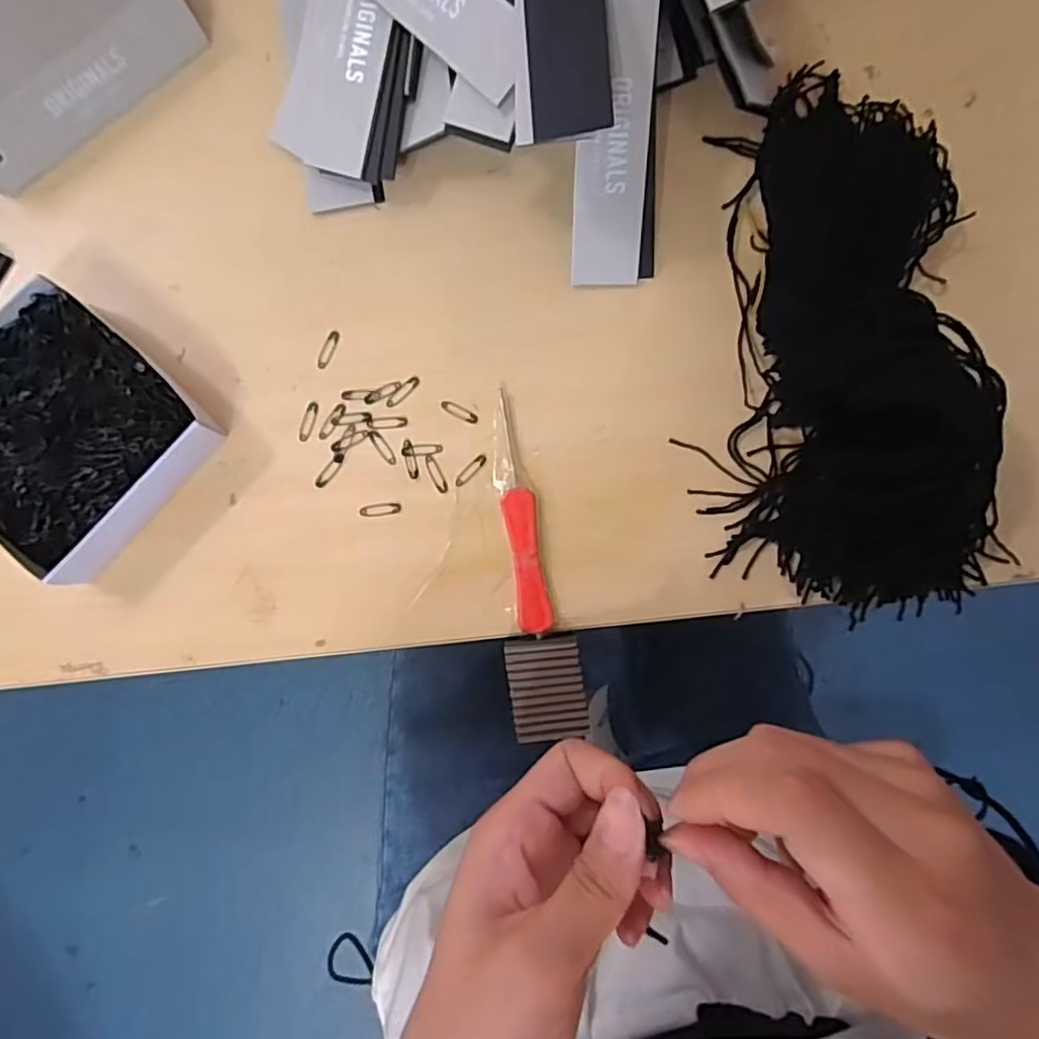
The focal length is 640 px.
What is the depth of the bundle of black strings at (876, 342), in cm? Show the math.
Endpoints: (821, 63), (856, 624)
True span ≈ 24.6 cm
Apparent span = √((856 - 821)² + (624 - 63)²) = 562 px
Distance from the camera = focal length × true span / apparent span = 640 × 24.6 / 562 = 28.0 cm
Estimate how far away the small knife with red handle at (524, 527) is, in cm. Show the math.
Endpoints: (498, 391), (540, 636)
True span ≈ 11.5 cm
Apparent span = √((540 - 498)² + (636 - 391)²) = 249 px
Distance from the camera = focal length × true span / apparent span = 640 × 11.5 / 249 = 29.6 cm
